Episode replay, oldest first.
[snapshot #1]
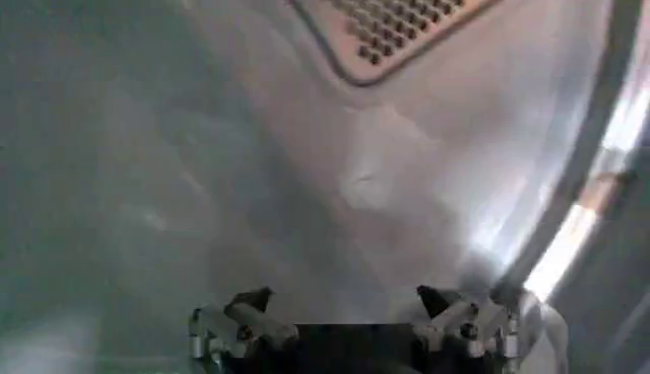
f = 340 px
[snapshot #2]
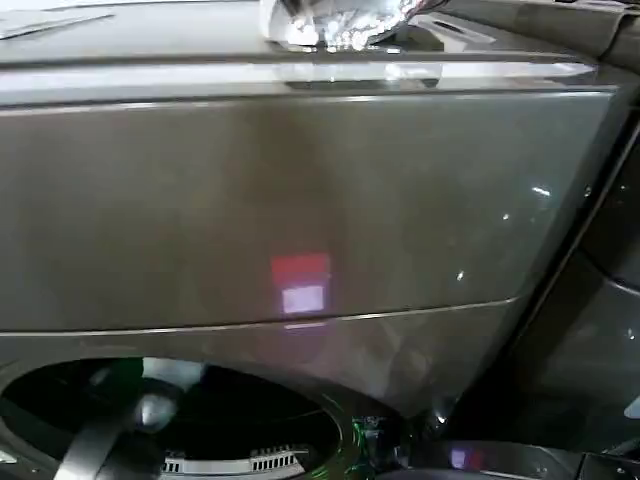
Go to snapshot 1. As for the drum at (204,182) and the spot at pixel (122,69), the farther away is the drum at (204,182).
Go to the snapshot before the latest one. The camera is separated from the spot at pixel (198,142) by 7.3 inches.
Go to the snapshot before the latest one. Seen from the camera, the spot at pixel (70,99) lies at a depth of 6.4 inches.
